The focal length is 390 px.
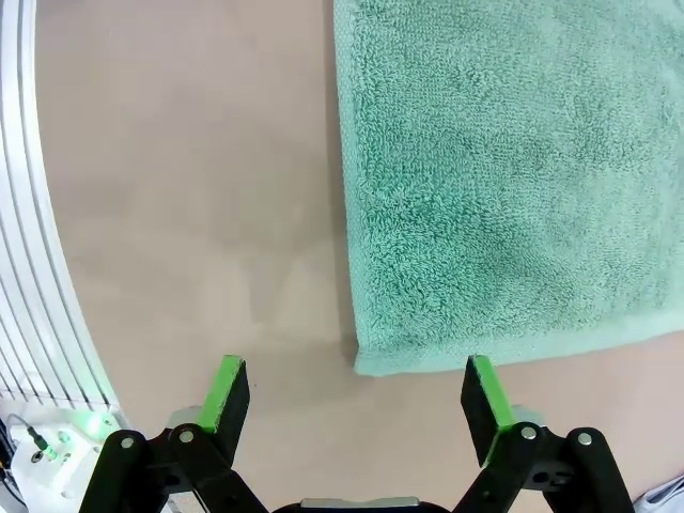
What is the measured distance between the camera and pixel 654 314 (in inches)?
6.88

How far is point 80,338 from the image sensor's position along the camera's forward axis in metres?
0.324

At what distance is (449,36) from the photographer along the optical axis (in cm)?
12.1

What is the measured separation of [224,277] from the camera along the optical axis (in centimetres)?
15.3

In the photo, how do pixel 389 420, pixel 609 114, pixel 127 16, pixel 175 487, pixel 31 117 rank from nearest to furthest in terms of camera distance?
pixel 175 487, pixel 127 16, pixel 609 114, pixel 389 420, pixel 31 117

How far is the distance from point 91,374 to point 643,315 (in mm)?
484

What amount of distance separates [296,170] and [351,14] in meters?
0.061

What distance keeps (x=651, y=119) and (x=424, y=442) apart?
0.208 m

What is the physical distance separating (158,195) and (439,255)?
0.115 meters

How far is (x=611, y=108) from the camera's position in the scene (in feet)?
0.431

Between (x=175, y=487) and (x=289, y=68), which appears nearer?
(x=175, y=487)

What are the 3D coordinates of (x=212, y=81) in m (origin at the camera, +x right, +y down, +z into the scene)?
(-0.048, -0.066, 0.124)

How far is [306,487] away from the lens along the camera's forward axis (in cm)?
21.0

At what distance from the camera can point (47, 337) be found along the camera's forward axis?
0.323 metres

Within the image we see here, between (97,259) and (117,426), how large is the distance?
1.019 feet

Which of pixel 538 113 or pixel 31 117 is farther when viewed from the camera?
pixel 31 117

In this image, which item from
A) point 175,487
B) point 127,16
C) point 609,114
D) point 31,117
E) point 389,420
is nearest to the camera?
point 175,487

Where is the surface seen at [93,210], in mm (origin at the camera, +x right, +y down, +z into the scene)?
(-106, -22, 139)

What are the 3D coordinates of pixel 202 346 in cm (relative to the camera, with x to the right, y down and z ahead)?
(-6.5, 3.8, 16.7)

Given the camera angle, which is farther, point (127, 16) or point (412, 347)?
point (412, 347)

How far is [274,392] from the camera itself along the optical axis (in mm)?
178

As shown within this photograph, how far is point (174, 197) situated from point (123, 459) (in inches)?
3.86

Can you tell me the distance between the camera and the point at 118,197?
13.8cm
